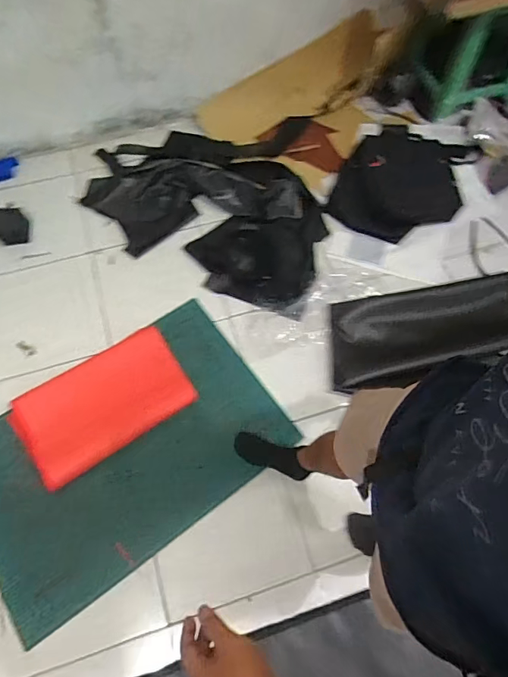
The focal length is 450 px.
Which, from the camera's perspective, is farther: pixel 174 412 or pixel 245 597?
pixel 174 412

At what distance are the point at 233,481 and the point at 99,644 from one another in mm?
513

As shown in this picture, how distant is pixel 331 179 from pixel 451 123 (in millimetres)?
584

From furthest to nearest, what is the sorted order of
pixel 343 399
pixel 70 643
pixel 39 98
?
pixel 39 98, pixel 343 399, pixel 70 643

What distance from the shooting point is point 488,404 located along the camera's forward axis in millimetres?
357

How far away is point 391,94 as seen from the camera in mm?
1873

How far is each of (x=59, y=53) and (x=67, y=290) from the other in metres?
0.773

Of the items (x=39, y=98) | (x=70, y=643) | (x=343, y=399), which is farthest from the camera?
(x=39, y=98)

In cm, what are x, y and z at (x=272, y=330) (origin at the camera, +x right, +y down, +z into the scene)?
(6.0, -2.6, 145.9)

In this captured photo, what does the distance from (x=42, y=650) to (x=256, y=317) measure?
3.498 ft

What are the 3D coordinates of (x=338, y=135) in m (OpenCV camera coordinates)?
(0.357, -0.856, 1.891)

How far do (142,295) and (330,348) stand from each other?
2.154ft

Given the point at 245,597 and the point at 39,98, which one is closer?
the point at 245,597

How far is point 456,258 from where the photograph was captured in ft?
5.303

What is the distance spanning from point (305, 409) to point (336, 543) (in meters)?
0.384

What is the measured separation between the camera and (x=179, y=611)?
116.2 centimetres

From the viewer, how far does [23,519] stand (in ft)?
4.030

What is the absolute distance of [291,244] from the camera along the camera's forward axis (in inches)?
61.86

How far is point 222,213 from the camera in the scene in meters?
1.683

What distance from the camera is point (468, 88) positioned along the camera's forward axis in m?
1.849

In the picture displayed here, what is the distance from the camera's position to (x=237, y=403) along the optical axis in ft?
4.519

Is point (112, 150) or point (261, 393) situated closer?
point (261, 393)

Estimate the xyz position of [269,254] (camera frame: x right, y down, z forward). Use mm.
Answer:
(54, -291, 1544)
